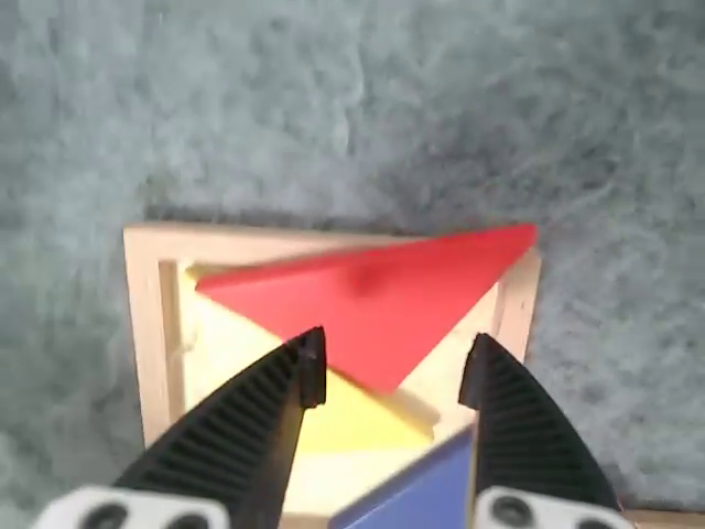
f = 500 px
Q: How far from the camera would you say point (632, 358) is?
(a) 159 mm (b) 335 mm
A: a
Q: Who's farther from the camera here, point (438, 501) or point (185, 29)?
(a) point (438, 501) (b) point (185, 29)
A: a
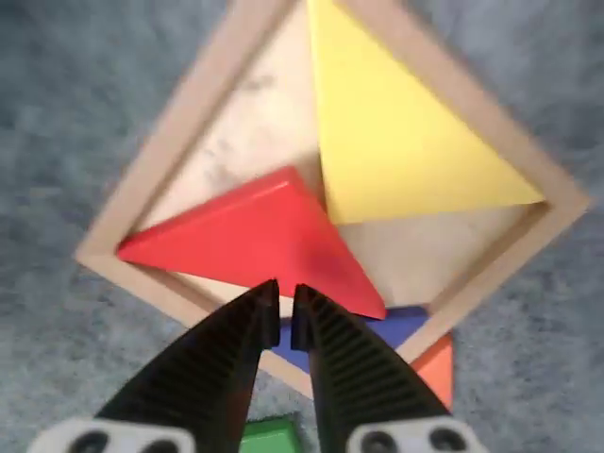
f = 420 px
Q: How far from the camera would you say point (66, 236) is?
(a) 552 mm (b) 289 mm (c) 151 mm
A: c
Q: Who's farther from the camera here, point (106, 297) or point (261, 192)?
(a) point (106, 297) (b) point (261, 192)
A: a
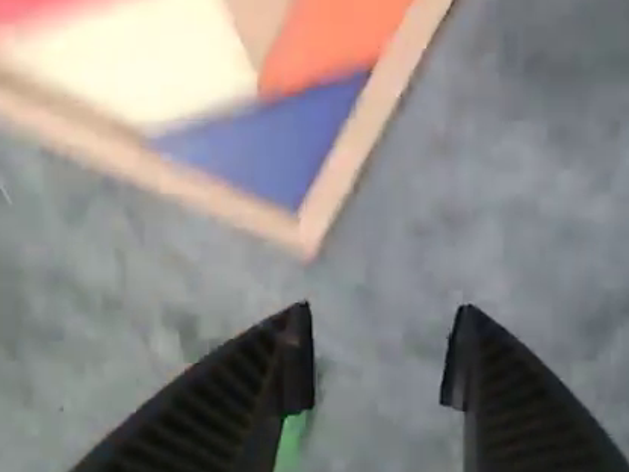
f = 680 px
Q: How far from the camera would you say point (230, 179) is?
(a) 88 mm (b) 191 mm (c) 40 mm
A: b
Q: Who's farther from the camera here, point (259, 448) or point (410, 145)?
(a) point (259, 448) (b) point (410, 145)
A: b
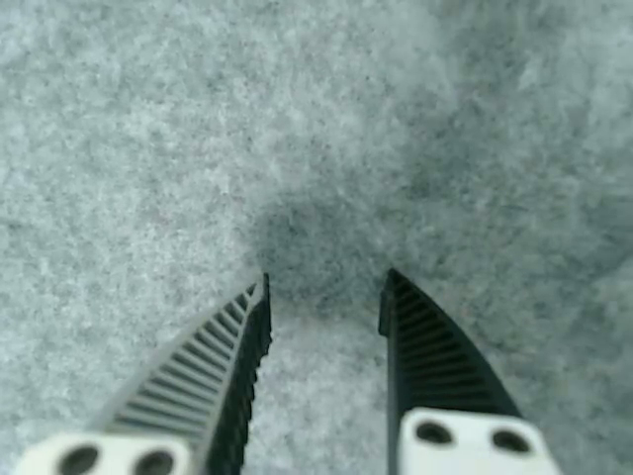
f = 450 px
Q: How far from the camera would you say point (237, 236) is?
(a) 260 mm (b) 123 mm
A: b
